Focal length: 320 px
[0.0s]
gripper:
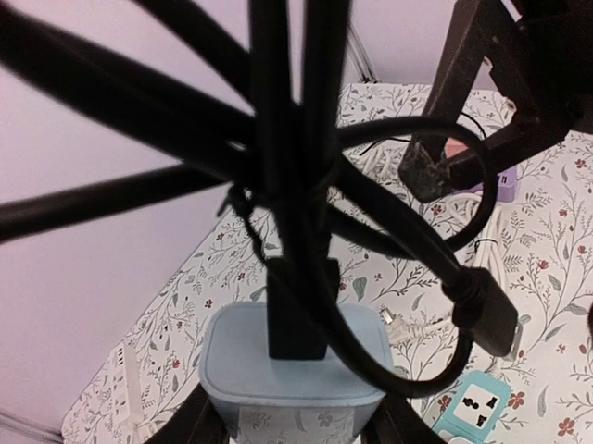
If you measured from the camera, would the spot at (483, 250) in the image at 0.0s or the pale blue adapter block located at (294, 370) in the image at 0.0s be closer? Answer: The pale blue adapter block located at (294, 370) in the image at 0.0s, I think.
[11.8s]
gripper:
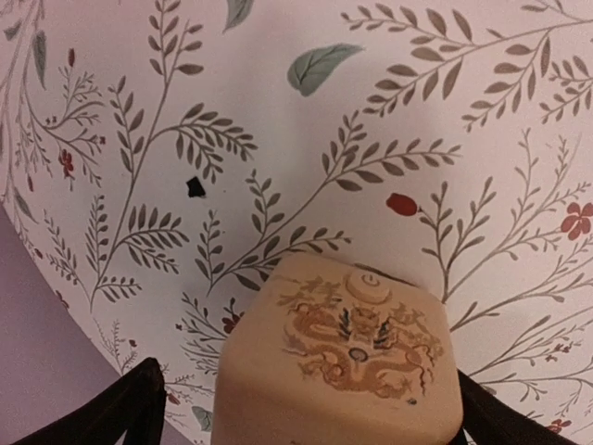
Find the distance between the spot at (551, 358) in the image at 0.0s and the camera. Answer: The camera is 0.220 meters from the spot at (551, 358) in the image at 0.0s.
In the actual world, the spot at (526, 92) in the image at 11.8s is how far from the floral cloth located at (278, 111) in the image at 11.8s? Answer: Roughly 0.076 meters in a straight line.
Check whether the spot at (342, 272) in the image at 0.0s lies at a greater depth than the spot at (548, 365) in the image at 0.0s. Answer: yes
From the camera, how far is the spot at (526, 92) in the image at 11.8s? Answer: Approximately 0.070 meters.
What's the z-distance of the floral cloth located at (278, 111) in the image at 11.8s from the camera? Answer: Around 0.093 meters.
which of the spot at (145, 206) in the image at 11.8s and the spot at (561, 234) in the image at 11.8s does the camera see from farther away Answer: The spot at (145, 206) in the image at 11.8s is the farther one.
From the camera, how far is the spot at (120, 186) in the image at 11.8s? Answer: Close to 0.121 meters.
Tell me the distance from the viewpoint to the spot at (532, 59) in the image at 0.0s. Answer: Looks like 0.082 meters.
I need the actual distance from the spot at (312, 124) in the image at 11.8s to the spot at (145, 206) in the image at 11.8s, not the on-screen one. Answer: Close to 0.076 meters.
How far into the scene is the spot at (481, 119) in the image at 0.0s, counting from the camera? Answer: Roughly 0.457 meters.
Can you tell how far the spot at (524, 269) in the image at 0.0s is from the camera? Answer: It's about 0.291 meters away.
